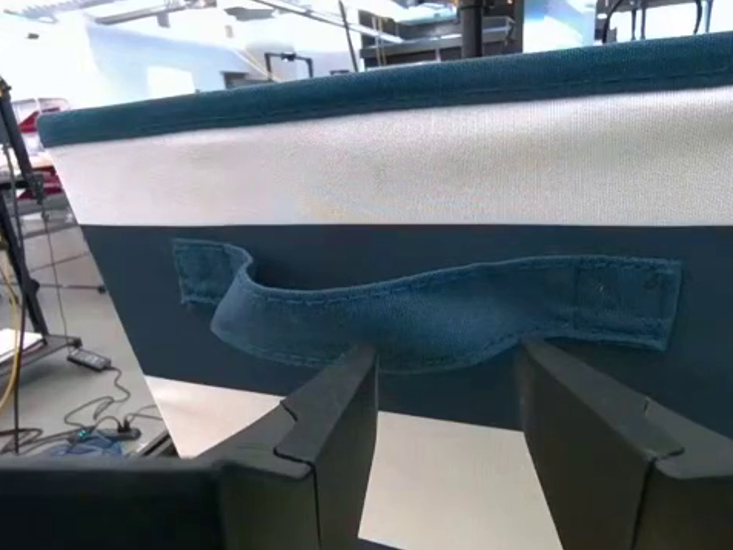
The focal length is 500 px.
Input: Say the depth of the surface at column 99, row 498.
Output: 0.035 m
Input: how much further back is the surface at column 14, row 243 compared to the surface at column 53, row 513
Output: 2.153 m
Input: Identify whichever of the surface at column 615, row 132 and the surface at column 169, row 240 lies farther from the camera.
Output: the surface at column 169, row 240
